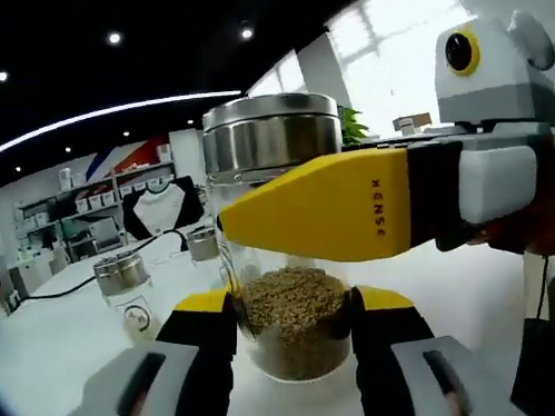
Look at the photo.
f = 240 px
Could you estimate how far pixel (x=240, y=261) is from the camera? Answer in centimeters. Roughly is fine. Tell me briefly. 8 cm.
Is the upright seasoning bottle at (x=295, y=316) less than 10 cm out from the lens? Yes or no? Yes.
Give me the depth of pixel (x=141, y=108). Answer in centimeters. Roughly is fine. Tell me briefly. Somewhere near 380 cm.
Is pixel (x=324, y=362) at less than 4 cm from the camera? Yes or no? No.
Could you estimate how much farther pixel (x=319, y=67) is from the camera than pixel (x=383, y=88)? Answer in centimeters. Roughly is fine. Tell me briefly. 53 cm.
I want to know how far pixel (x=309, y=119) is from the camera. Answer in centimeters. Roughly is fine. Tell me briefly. Roughly 7 cm from the viewpoint.
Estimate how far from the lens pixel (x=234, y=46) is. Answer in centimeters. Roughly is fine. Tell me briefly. Estimated at 283 cm.
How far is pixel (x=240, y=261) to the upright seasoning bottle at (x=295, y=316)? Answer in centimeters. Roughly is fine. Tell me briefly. Roughly 3 cm in a straight line.
